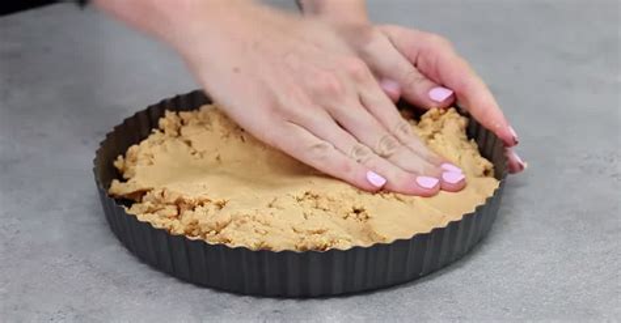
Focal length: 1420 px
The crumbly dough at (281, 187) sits 88.7 cm from the camera.
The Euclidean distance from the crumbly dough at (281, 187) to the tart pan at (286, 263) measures 8.6 cm.
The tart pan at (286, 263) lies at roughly 81.3 cm from the camera.
